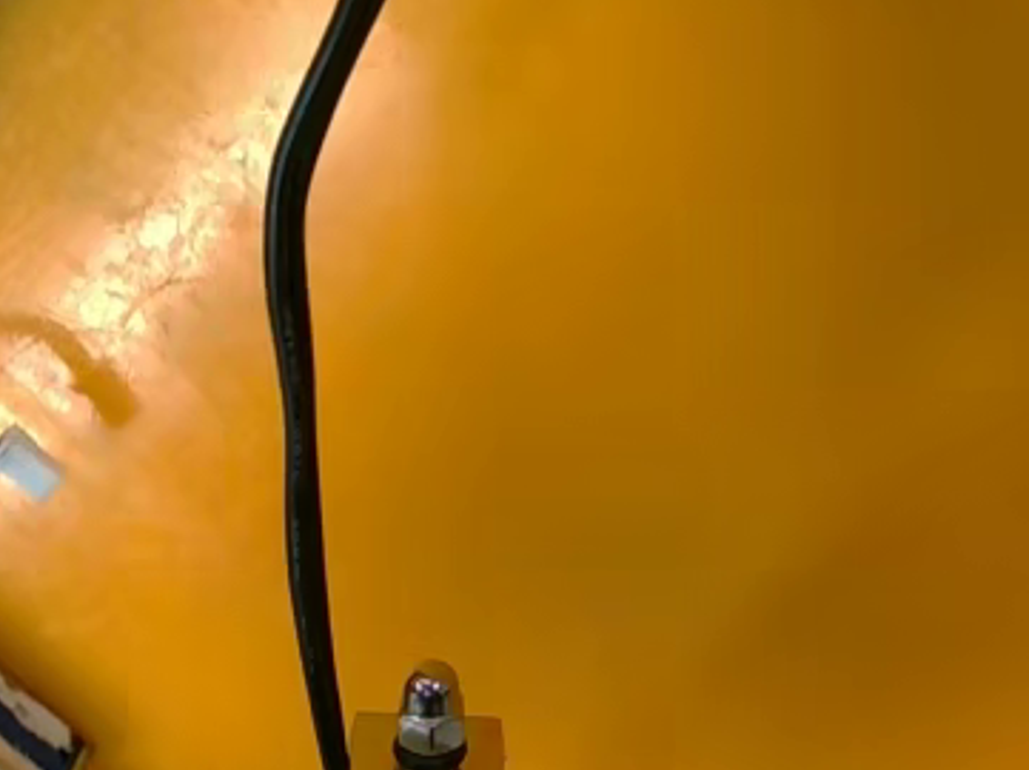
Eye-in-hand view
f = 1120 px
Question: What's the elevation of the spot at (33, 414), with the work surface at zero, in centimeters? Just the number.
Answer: 0.0

